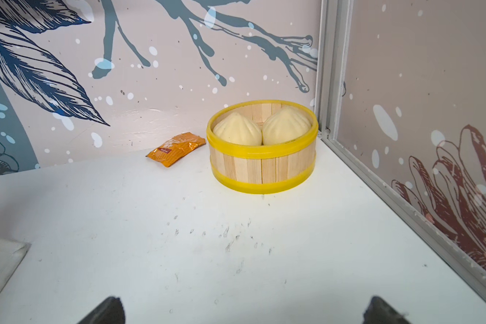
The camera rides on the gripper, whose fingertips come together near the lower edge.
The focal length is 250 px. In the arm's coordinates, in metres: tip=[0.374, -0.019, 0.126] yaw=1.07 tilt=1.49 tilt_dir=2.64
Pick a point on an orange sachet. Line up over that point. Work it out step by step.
Orange sachet: pixel (176, 148)
Going straight down, the gripper lands: below the image
Error right in the image ≈ -0.121 m
Error up in the image ≈ 0.331 m
Image right, in the arm's axes = (cos(yaw), sin(yaw)) = (cos(1.07), sin(1.07)) = (0.480, 0.877)
Image up, in the arm's axes = (-sin(yaw), cos(yaw)) = (-0.877, 0.480)
Move = error right * image right + error up * image up = -0.121 * (0.480, 0.877) + 0.331 * (-0.877, 0.480) = (-0.348, 0.053) m
New position = tip + move = (0.374, -0.019) + (-0.348, 0.053) = (0.026, 0.034) m
Distance to move = sqrt((-0.348)^2 + 0.053^2) = 0.352 m
Lined up already (within 0.02 m)? 0.352 >= 0.02, so no
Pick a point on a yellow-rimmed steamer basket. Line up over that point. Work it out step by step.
Yellow-rimmed steamer basket: pixel (262, 164)
Going straight down, the gripper lands: below the image
Error right in the image ≈ 0.023 m
Error up in the image ≈ 0.216 m
Image right, in the arm's axes = (cos(yaw), sin(yaw)) = (cos(1.07), sin(1.07)) = (0.480, 0.877)
Image up, in the arm's axes = (-sin(yaw), cos(yaw)) = (-0.877, 0.480)
Move = error right * image right + error up * image up = 0.023 * (0.480, 0.877) + 0.216 * (-0.877, 0.480) = (-0.178, 0.124) m
New position = tip + move = (0.374, -0.019) + (-0.178, 0.124) = (0.196, 0.105) m
Distance to move = sqrt((-0.178)^2 + 0.124^2) = 0.217 m
Lined up already (within 0.02 m)? 0.217 >= 0.02, so no
